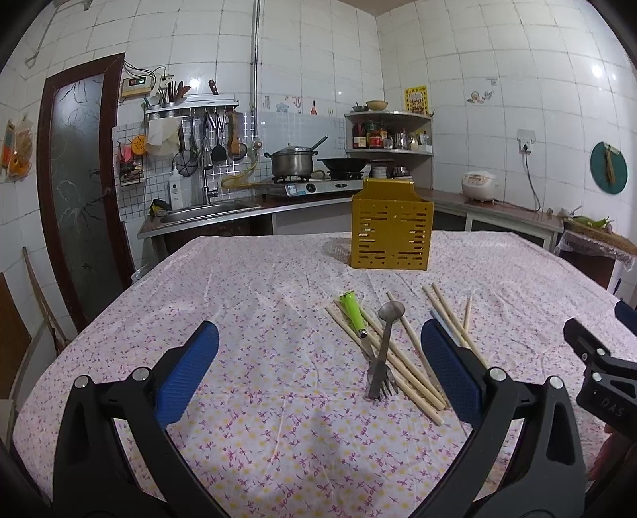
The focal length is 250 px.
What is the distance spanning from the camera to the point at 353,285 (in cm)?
39.6

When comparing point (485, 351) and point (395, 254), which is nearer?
point (485, 351)

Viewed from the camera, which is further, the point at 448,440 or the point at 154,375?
the point at 448,440

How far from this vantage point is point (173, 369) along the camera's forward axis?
0.070 metres

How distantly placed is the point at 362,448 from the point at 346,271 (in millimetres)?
327

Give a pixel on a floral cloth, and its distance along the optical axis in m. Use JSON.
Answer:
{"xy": [247, 302], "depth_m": 0.347}

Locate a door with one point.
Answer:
(75,179)

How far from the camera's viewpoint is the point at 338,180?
1406mm

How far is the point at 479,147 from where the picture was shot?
4.783ft

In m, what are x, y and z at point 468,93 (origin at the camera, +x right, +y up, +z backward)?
(1.190, 1.263, -1.358)

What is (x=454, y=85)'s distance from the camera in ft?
4.664

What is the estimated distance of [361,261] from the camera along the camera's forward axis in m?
0.464

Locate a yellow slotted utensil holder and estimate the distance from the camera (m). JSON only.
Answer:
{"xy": [391, 231], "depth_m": 0.436}

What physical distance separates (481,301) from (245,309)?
1.193 feet

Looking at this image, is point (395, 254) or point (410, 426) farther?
point (395, 254)

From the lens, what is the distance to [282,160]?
1.301 meters

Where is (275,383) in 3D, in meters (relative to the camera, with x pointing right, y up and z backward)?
(-0.040, -0.122, -0.209)

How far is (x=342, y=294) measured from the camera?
37.0 cm

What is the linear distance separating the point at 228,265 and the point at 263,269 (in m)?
0.080

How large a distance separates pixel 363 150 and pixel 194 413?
6.581 feet

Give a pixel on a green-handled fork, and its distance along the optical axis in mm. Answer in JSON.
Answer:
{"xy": [354, 314], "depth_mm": 300}

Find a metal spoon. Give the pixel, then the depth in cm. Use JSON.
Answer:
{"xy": [384, 342], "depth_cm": 25.4}
